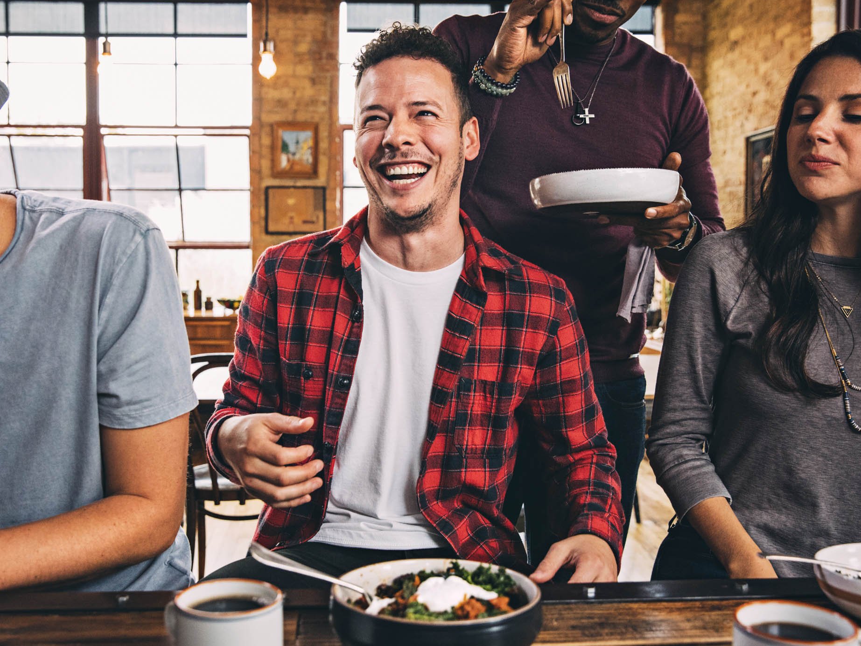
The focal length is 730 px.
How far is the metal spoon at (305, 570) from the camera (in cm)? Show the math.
Edge pixels: (249, 548), (373, 601)
Physical size across the view ≈ 15.3 cm
Size in pixels = √((373 - 249)² + (601 - 548)²) = 135 px
Depth = focal length × physical size / size in pixels = 730 × 15.3 / 135 = 82.7 cm
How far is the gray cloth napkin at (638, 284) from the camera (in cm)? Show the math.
Edge pixels: (642, 241), (630, 321)
Physical size across the view ≈ 19.3 cm
Size in pixels = √((642 - 630)² + (321 - 241)²) = 81 px
Depth = focal length × physical size / size in pixels = 730 × 19.3 / 81 = 173.9 cm
